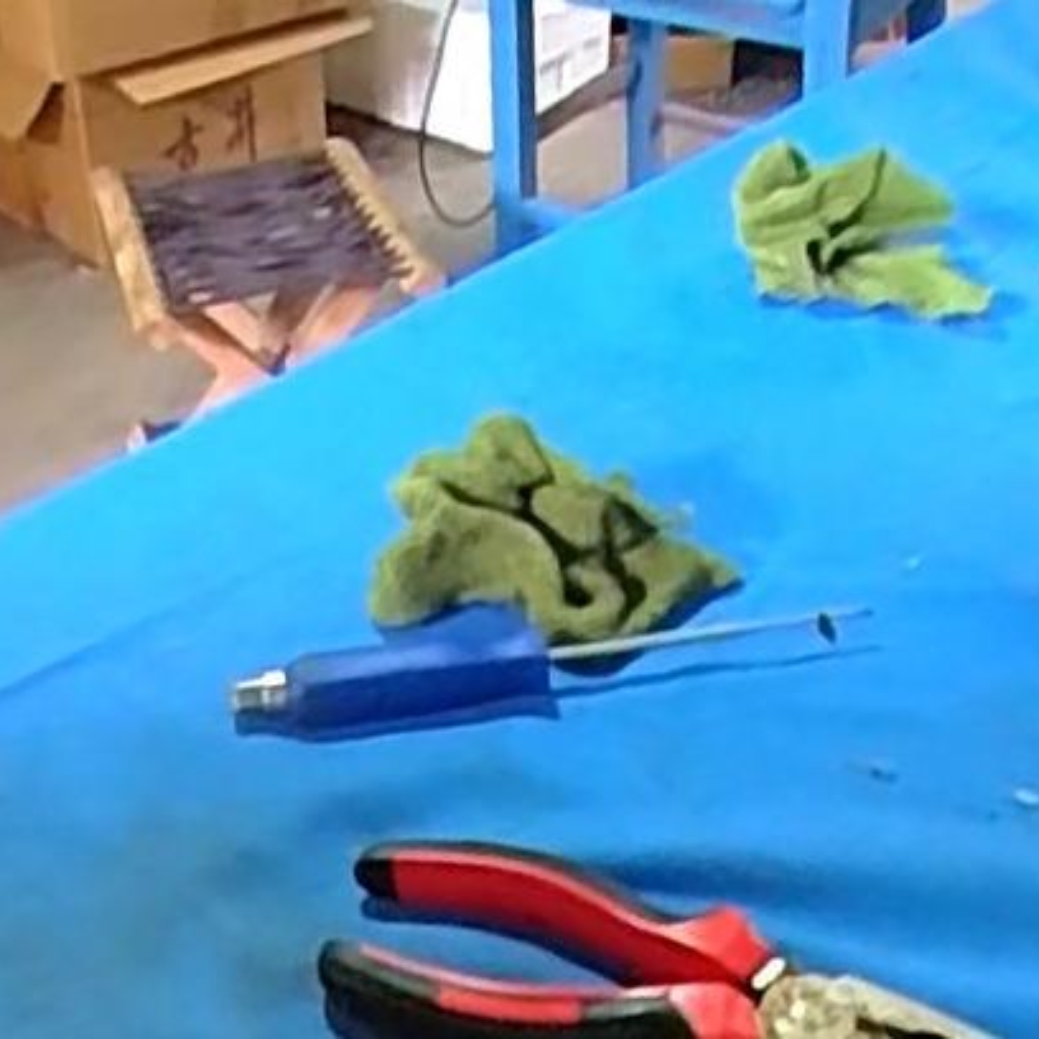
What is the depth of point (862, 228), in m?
0.706
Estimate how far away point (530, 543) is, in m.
0.512
